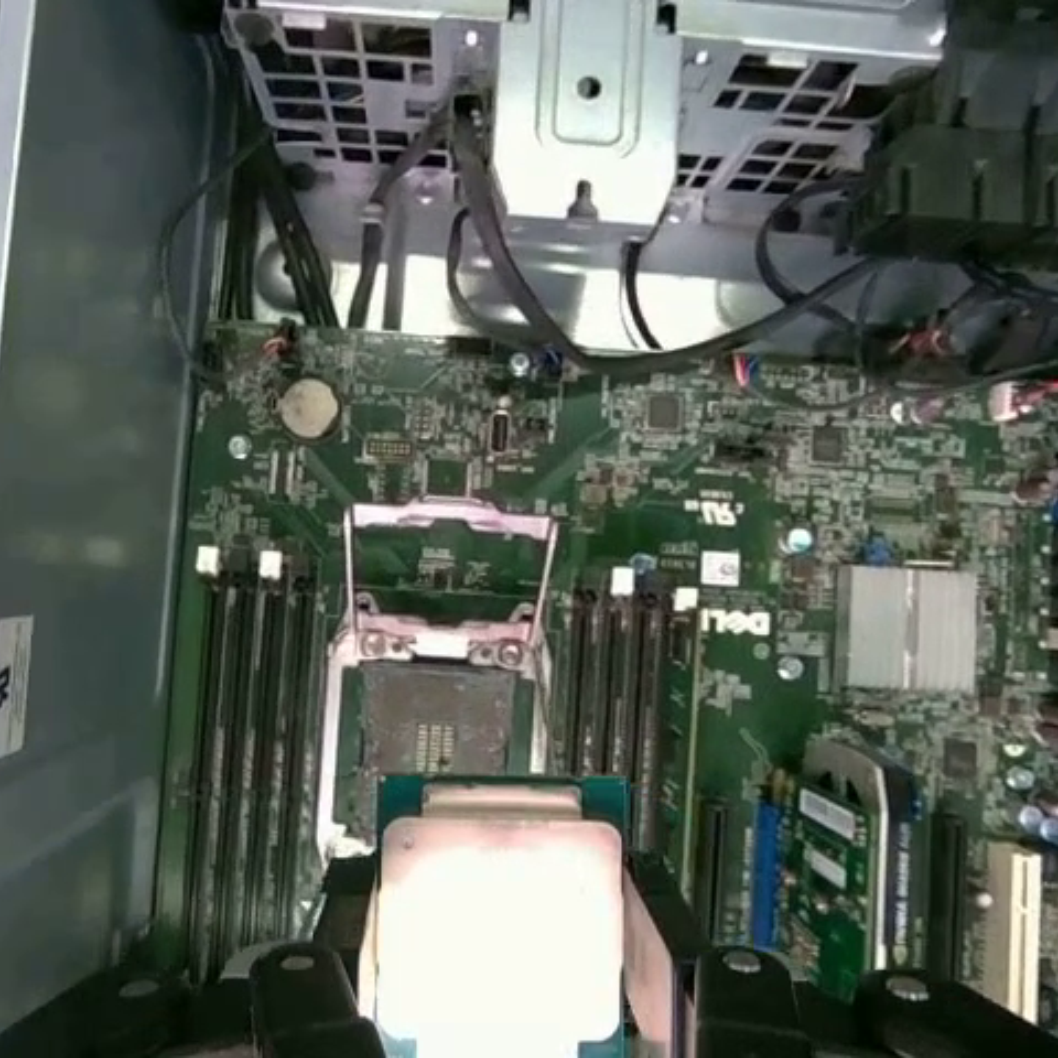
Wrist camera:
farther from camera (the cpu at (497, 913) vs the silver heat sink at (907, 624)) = The silver heat sink
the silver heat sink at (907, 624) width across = 47 millimetres
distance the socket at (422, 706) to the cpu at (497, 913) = 149 millimetres
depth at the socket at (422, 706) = 296 millimetres
